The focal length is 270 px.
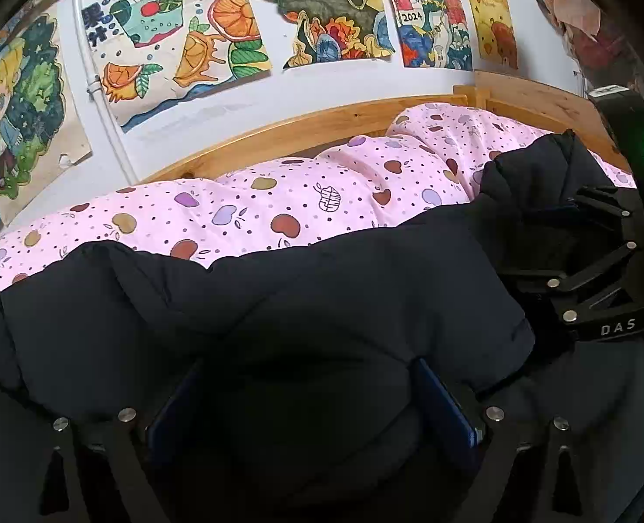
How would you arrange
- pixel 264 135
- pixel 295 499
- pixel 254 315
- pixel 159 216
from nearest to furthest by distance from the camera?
pixel 295 499, pixel 254 315, pixel 159 216, pixel 264 135

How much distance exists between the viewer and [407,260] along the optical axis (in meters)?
0.115

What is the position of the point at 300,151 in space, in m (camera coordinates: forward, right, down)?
(0.390, -0.031, -0.170)

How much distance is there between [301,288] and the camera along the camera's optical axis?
108 mm

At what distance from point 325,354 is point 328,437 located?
3.1 centimetres

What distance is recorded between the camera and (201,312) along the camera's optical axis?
0.102 meters

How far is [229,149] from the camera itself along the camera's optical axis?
0.346 m

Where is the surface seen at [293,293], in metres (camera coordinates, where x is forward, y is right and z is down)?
(0.107, -0.011, 0.013)

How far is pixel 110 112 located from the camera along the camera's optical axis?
26.8cm

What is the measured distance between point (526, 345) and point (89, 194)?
1.805 ft

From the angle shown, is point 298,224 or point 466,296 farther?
point 298,224

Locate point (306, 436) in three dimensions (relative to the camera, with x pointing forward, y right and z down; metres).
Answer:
(0.080, -0.005, 0.061)

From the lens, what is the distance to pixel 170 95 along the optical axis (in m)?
0.307

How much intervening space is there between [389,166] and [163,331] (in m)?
0.194

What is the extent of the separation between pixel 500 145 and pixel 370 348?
272mm

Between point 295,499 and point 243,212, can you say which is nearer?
point 295,499

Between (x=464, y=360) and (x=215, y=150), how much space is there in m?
0.378

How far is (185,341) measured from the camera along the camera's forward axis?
0.321ft

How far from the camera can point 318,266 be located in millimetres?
115

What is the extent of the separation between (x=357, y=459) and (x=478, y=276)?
0.316ft

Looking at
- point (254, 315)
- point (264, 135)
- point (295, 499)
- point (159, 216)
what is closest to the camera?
point (295, 499)

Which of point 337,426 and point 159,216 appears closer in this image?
point 337,426

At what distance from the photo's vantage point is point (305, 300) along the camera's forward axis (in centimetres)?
10.4
